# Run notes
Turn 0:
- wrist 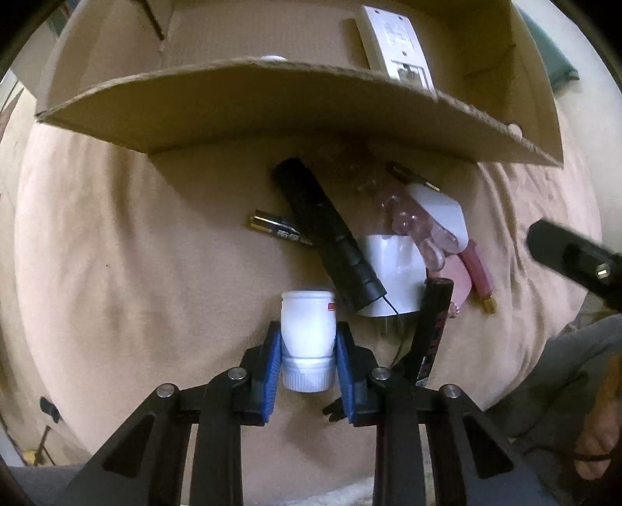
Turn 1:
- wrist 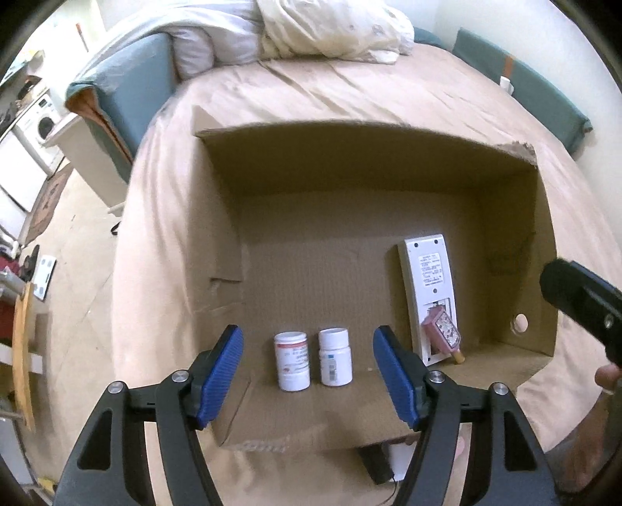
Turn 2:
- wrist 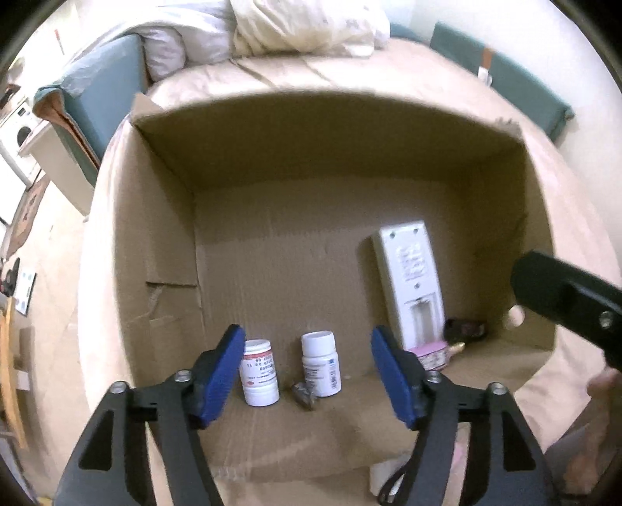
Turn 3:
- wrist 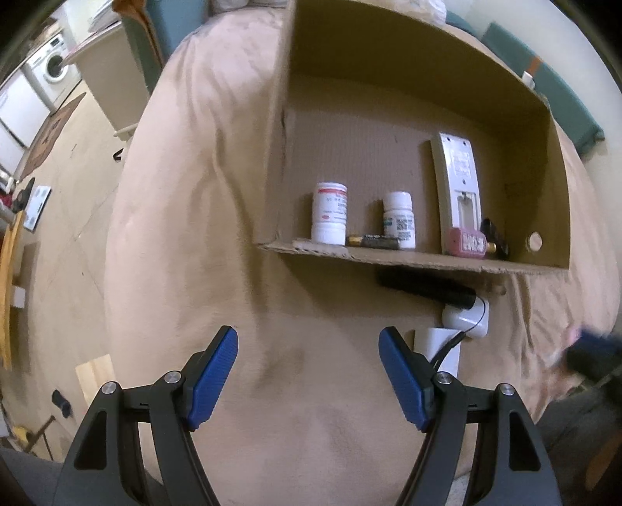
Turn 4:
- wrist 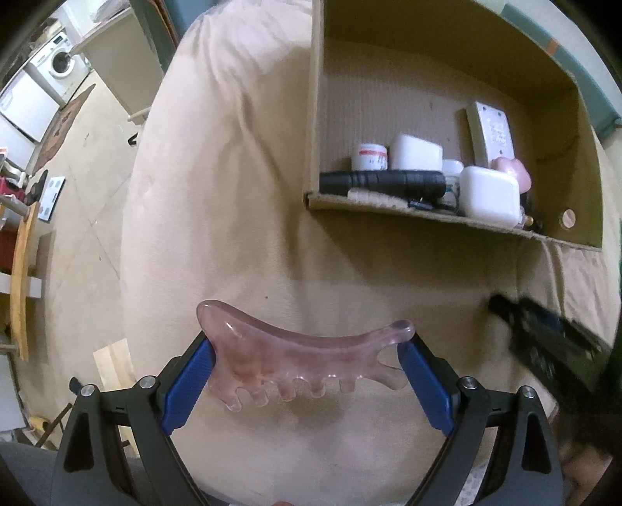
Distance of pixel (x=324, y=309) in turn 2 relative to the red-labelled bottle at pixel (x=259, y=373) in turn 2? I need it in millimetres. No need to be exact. 70mm.
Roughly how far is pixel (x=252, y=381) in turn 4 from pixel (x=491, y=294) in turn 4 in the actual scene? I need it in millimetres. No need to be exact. 197mm.
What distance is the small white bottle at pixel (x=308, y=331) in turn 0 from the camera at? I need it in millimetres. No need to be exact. 102mm.
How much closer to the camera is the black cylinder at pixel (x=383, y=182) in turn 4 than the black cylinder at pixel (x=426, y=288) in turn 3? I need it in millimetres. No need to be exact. 42mm.
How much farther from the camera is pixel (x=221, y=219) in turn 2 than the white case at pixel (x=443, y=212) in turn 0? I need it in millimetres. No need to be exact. 58mm.
